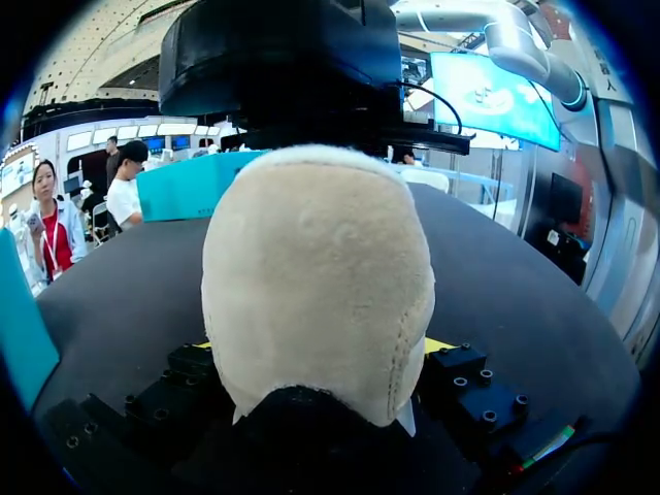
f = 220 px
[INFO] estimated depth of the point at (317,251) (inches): 1.9
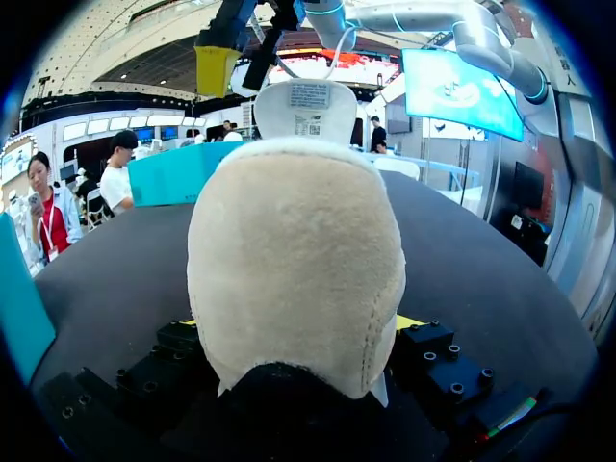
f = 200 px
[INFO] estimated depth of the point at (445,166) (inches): 72.6
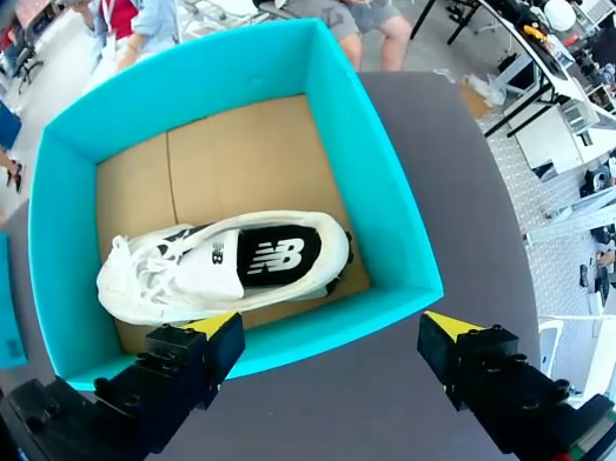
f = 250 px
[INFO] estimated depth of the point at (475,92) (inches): 44.6
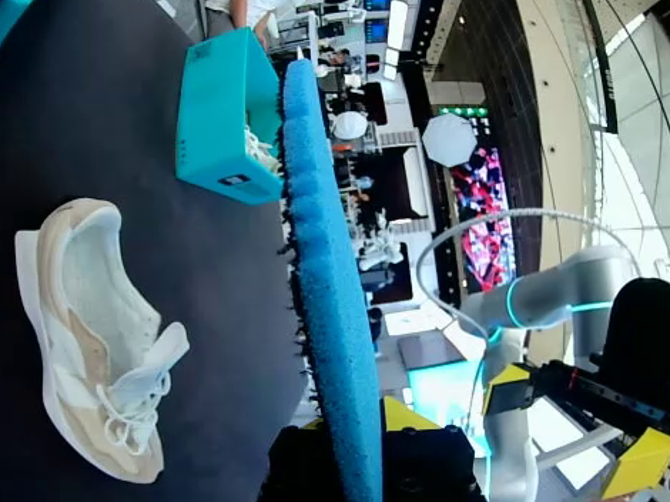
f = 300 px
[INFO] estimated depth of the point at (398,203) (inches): 272.0
